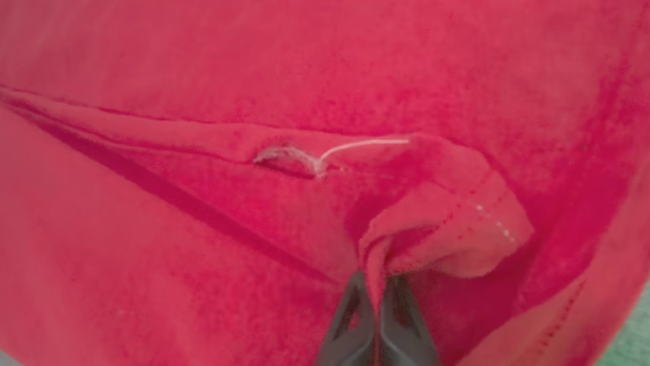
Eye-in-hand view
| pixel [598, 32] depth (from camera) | 3.7 in |
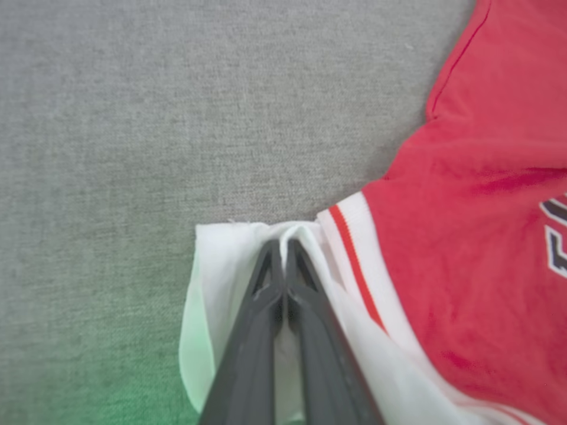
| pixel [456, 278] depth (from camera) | 4.2 in |
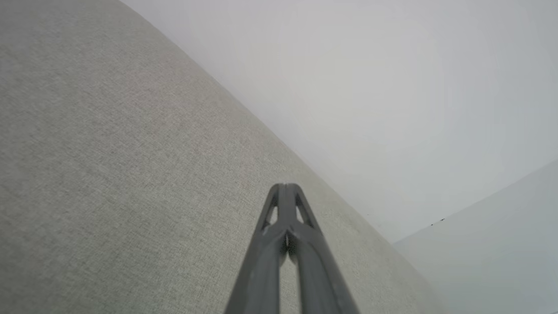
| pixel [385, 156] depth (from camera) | 25.9 in |
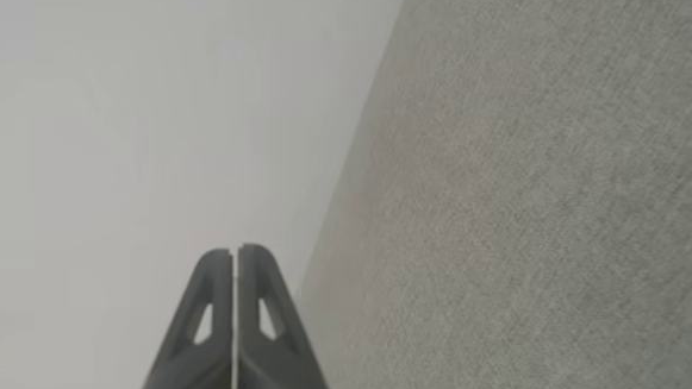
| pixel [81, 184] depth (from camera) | 21.6 in |
